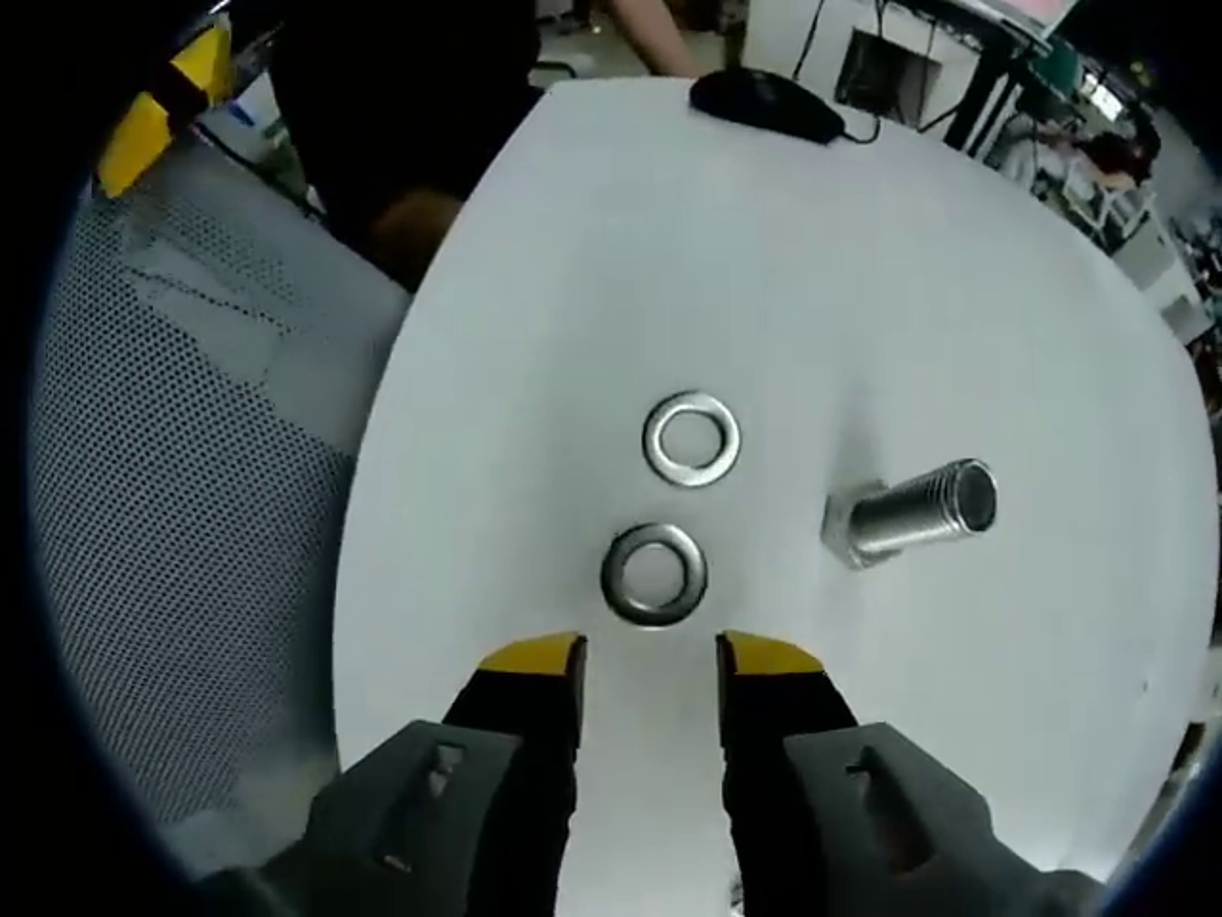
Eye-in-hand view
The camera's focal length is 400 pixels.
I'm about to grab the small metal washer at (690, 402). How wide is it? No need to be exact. 4 centimetres
